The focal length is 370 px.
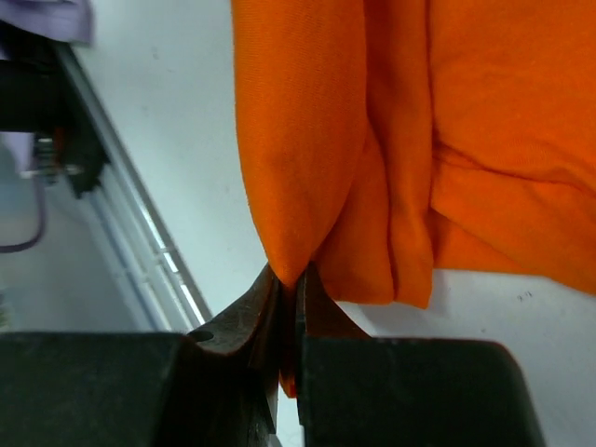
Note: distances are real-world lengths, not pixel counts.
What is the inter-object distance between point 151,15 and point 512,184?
0.252 m

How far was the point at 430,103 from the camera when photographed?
0.456 ft

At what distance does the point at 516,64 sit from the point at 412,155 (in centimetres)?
4.5

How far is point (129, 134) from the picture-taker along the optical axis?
293mm

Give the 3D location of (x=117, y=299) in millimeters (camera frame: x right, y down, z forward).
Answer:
(-180, 75, 349)

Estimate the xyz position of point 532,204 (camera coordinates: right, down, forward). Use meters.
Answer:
(0.078, -0.006, 0.124)

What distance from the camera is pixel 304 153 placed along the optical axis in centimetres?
10.8

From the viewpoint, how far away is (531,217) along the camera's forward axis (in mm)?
124

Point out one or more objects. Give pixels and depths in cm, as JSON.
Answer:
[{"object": "shirt", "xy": [419, 140], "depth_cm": 14.0}]

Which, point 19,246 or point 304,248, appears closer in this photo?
point 304,248

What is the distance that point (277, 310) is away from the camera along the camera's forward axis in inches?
3.84

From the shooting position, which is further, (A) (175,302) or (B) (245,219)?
(A) (175,302)

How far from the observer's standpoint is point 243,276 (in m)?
0.233

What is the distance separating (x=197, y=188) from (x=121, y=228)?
11.9 centimetres

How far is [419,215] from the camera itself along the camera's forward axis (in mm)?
144

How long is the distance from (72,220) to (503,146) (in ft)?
1.366

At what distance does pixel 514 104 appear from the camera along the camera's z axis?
125 millimetres
